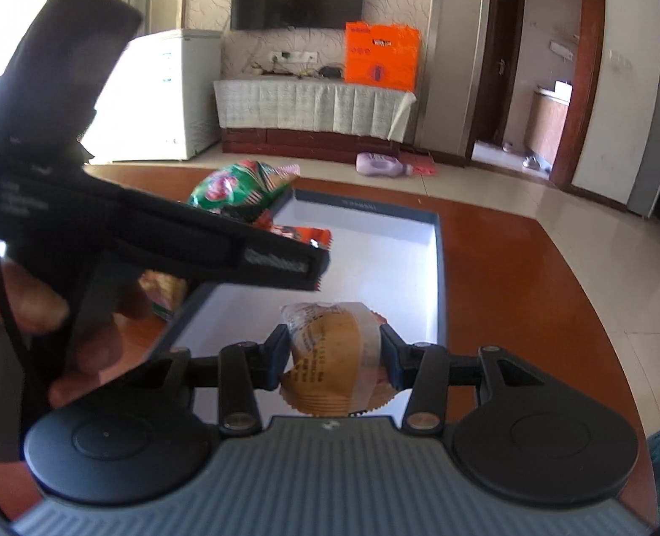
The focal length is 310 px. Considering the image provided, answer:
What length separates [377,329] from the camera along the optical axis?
0.358 ft

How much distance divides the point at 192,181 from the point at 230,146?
162.4 centimetres

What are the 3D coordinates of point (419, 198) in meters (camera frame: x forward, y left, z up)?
(0.447, -0.134, 0.103)

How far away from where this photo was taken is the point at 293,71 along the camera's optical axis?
6.110ft

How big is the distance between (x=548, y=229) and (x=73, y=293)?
6.172ft

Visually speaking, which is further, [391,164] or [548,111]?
[548,111]

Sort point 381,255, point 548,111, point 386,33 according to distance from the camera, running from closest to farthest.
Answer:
point 381,255 < point 386,33 < point 548,111

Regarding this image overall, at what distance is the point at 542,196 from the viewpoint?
1821 millimetres

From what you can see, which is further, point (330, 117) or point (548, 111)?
point (548, 111)

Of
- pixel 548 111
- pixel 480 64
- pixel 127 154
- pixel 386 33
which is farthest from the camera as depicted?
pixel 548 111

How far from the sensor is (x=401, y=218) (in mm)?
330

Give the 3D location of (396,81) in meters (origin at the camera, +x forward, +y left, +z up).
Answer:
(1.473, -0.364, 1.026)

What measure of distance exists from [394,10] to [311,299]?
2143 mm

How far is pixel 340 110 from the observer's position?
161.9cm

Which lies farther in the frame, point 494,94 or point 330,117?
point 494,94

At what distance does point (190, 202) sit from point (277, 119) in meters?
1.630

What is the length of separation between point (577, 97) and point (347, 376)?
2807 mm

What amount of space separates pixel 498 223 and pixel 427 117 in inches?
71.39

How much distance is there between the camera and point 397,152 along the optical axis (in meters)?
1.742

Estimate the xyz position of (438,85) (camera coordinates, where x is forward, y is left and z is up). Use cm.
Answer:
(173.1, -72.1, 120.9)

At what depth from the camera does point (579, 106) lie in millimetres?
1589

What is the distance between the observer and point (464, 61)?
5.197 feet

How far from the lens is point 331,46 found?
5.651ft
